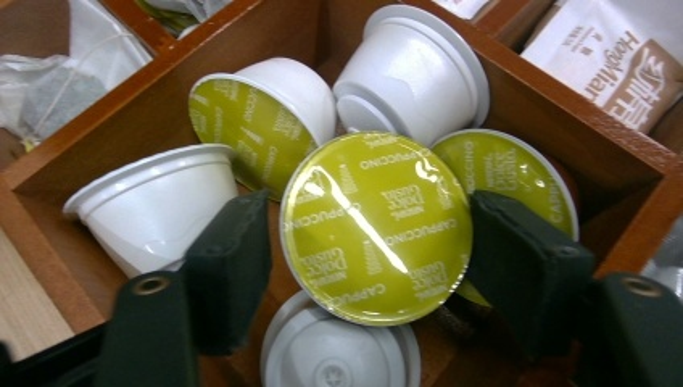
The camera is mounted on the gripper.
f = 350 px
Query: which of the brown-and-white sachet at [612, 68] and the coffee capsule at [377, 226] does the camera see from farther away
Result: The brown-and-white sachet is more distant.
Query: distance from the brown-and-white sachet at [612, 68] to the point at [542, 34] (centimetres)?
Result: Best guess: 2.4 centimetres.
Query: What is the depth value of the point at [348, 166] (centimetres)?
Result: About 9.2 centimetres.
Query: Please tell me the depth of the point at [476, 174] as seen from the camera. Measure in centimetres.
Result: Estimated at 9.7 centimetres.
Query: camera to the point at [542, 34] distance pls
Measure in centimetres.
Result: The depth is 11.3 centimetres.
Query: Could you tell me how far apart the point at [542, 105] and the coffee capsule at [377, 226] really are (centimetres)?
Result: Approximately 5.8 centimetres.
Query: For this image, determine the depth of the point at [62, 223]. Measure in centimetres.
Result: Depth: 9.7 centimetres.
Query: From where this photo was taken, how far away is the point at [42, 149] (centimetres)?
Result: I'd say 9.7 centimetres.
